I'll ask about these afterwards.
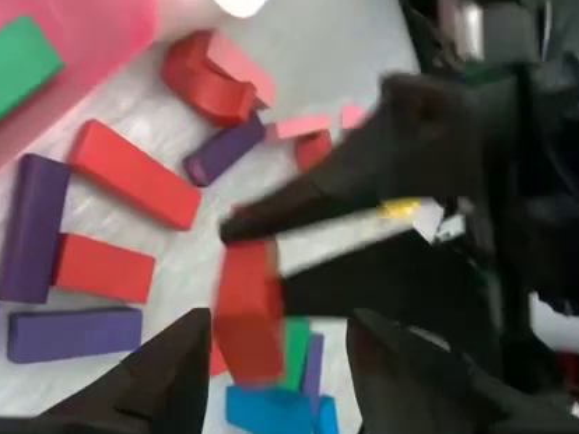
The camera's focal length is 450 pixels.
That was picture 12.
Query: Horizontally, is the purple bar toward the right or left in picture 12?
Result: left
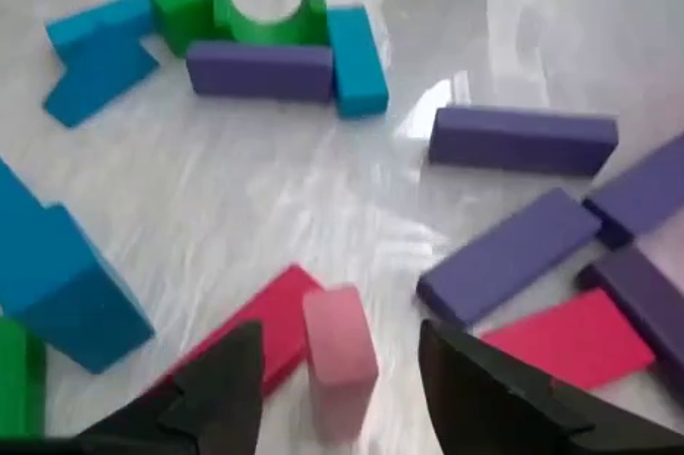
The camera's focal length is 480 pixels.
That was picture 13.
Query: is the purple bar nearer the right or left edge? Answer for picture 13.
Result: right
